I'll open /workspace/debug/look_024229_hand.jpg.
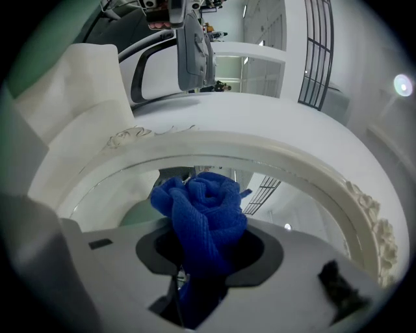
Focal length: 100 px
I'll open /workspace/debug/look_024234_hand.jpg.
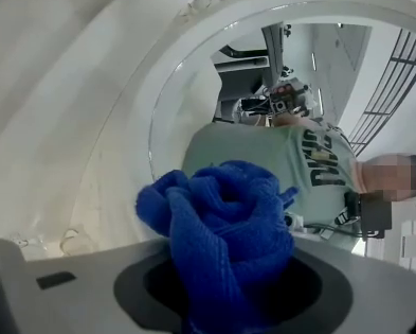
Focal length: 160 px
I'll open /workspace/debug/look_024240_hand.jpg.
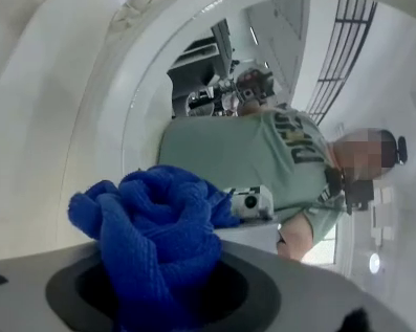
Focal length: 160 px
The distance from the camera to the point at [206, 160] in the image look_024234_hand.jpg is 58.2 cm.
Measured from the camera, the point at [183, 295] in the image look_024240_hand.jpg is 6.5 cm away.
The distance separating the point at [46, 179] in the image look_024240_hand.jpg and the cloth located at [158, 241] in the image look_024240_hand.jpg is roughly 18.7 cm.
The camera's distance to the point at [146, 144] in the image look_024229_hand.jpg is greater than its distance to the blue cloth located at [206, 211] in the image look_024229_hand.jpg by 10.8 cm.
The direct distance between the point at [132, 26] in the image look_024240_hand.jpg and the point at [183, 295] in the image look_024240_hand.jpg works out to 30.0 cm.
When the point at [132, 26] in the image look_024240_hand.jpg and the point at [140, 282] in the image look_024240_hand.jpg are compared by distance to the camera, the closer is the point at [140, 282] in the image look_024240_hand.jpg.
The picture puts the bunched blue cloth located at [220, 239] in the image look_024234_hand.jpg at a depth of 7.0 cm.
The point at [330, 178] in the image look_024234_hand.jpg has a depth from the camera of 44.5 cm.
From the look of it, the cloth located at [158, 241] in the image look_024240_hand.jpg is 6.7 cm from the camera.
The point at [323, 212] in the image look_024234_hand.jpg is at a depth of 42.5 cm.
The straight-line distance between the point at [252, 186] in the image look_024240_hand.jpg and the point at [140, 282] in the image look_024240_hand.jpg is 47.3 cm.
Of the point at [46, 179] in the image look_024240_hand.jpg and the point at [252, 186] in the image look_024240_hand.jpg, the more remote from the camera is the point at [252, 186] in the image look_024240_hand.jpg.
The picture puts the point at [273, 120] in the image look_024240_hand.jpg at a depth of 56.2 cm.
